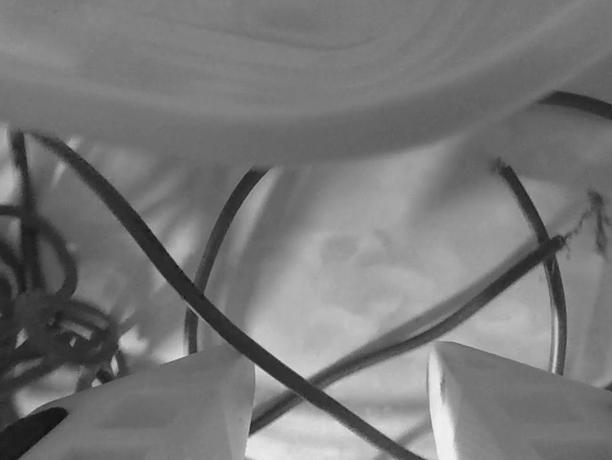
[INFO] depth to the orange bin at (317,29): 10.0 centimeters
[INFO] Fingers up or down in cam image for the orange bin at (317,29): up
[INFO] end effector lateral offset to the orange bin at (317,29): 0.5 centimeters to the left
